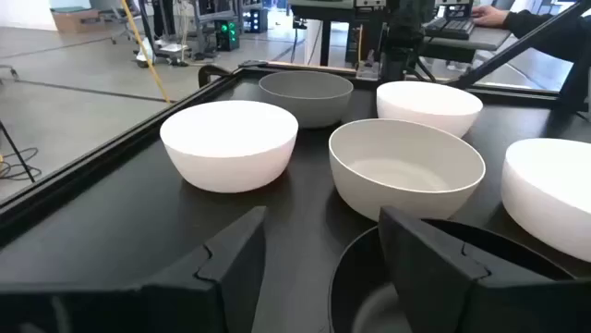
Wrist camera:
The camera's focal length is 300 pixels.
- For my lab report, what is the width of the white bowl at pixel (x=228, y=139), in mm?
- 136 mm wide.
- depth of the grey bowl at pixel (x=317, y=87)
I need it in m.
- The camera is 0.586 m from the grey bowl at pixel (x=317, y=87).
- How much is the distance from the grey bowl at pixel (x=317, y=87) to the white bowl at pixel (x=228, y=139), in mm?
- The distance is about 245 mm.
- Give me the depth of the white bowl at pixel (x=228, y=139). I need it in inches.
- Estimated at 16.5 in.
